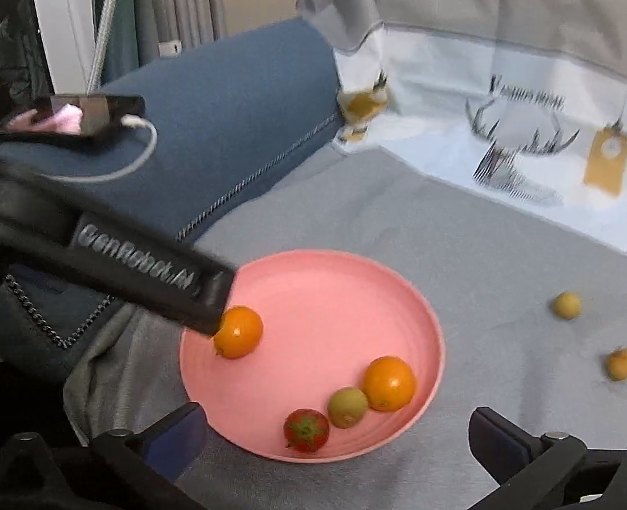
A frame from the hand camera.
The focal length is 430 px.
The picture puts pixel (184,373) at a depth of 29 cm.
The 3D distance between pixel (449,499) and pixel (149,220) comes to 33 cm.
Given pixel (370,332) and pixel (196,25), the farther one from the lens is pixel (196,25).
The z-distance from the camera to pixel (449,499) is 24 cm.
